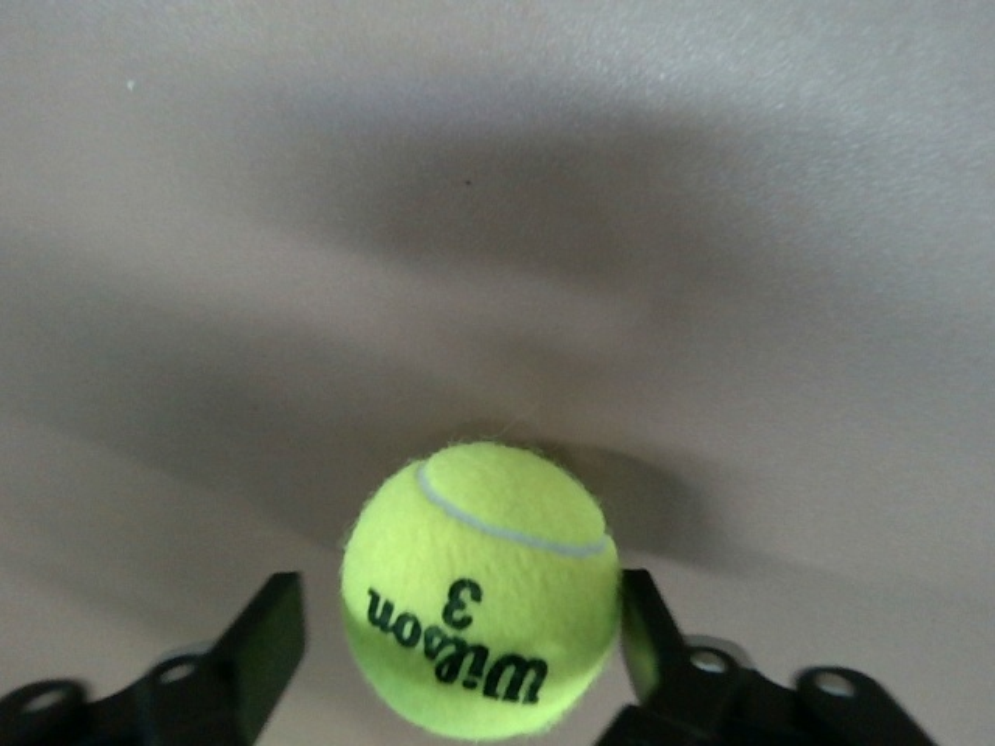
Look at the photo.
<question>How far are you from the black logo near column 457, row 659? Measure from the fingertips. Report lengths in cm. No need to be exact. Return JSON.</question>
<answer>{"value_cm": 5}</answer>
<question>How far is the ball near column 482, row 575 from my fingertips in cm? No need to be exact. Return JSON.</question>
<answer>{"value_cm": 5}</answer>
